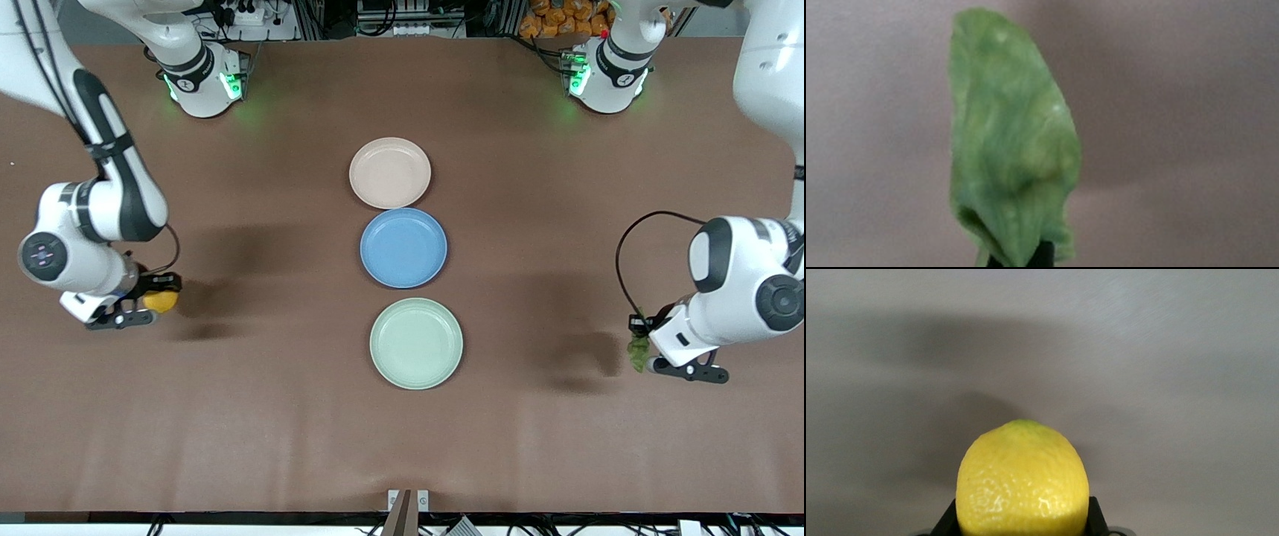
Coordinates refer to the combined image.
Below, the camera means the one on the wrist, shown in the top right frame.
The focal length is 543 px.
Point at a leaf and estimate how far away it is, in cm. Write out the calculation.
Pixel: (1013, 162)
Edges: (950, 147), (1079, 146)
Span in pixels = √((1079 - 950)² + (147 - 146)²) = 129 px
Real span ≈ 4.0 cm
Depth = focal length · real span / span in pixels = 543 · 4.0 / 129 = 16.8 cm
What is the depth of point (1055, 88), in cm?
17.1
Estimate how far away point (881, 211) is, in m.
0.253
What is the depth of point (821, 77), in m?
0.239
